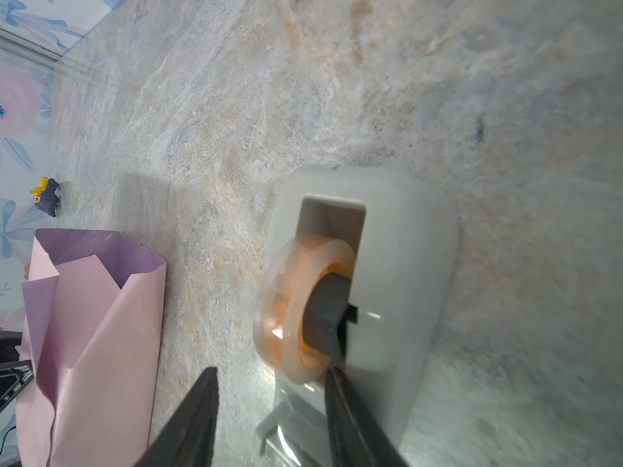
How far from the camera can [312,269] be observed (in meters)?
0.081

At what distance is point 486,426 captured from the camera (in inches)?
4.12

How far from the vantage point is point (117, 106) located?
304 mm

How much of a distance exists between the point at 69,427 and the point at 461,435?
24.3 centimetres

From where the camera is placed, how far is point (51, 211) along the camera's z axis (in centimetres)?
44.5

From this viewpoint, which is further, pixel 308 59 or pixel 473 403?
pixel 308 59

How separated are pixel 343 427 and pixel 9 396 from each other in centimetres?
34.3

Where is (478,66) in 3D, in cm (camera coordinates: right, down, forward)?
(6.2, -5.9, 11.1)

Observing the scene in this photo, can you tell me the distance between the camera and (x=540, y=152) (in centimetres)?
10.0

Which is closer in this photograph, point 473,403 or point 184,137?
point 473,403

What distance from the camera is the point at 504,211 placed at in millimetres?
104

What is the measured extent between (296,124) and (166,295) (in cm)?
18.4

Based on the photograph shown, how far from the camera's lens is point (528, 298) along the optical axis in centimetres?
10.0

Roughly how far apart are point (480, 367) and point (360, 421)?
0.061 m

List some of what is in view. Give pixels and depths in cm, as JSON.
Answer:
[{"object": "grey tape dispenser", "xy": [403, 250], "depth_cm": 7.4}, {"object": "tape roll", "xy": [282, 302], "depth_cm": 7.8}]

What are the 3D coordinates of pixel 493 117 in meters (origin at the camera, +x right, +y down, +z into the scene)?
(0.065, -0.040, 0.107)

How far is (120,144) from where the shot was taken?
29.6 cm

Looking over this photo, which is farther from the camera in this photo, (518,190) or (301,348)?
(518,190)
